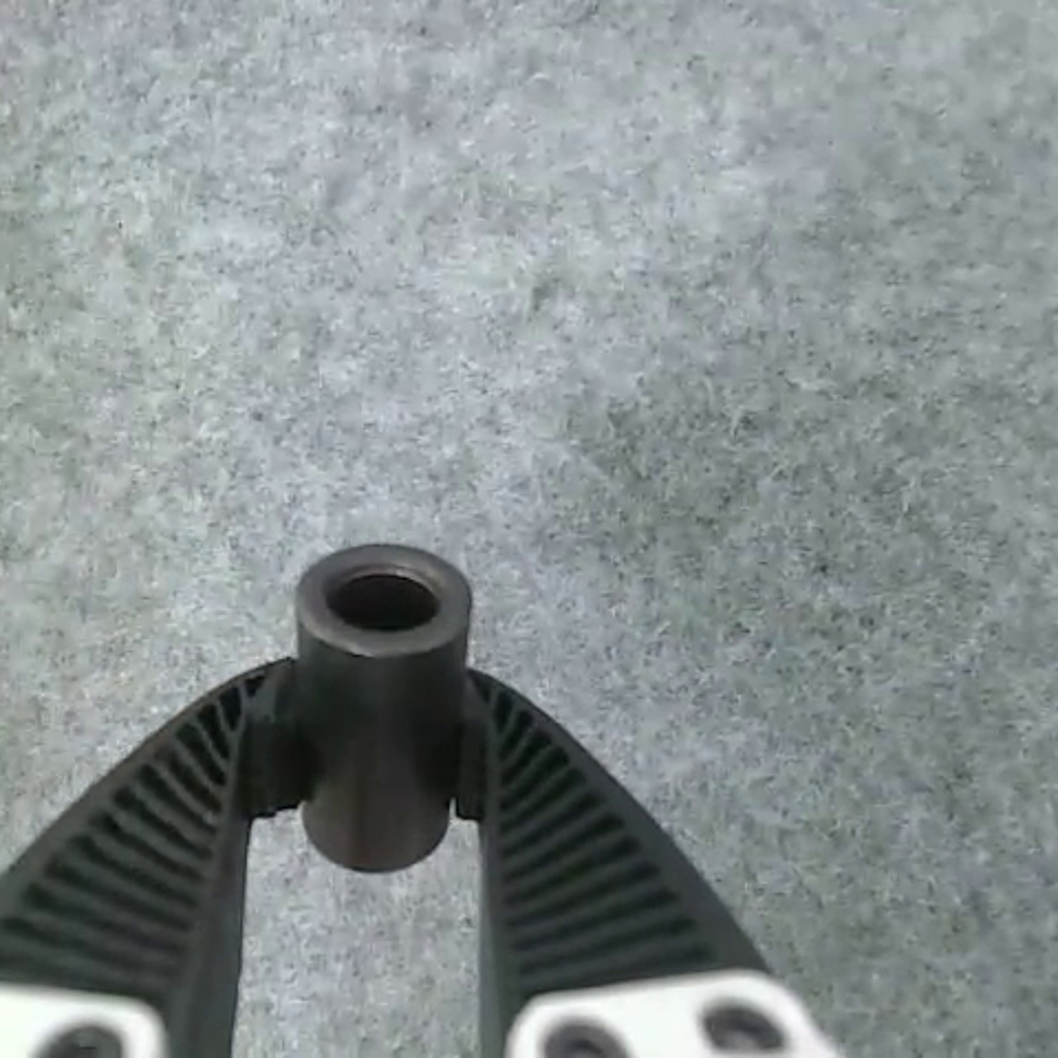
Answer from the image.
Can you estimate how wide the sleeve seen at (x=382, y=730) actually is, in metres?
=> 0.020 m
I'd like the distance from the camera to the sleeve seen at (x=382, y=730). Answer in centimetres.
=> 11.4 cm or so.
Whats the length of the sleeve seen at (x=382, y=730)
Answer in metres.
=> Somewhere around 0.042 m.
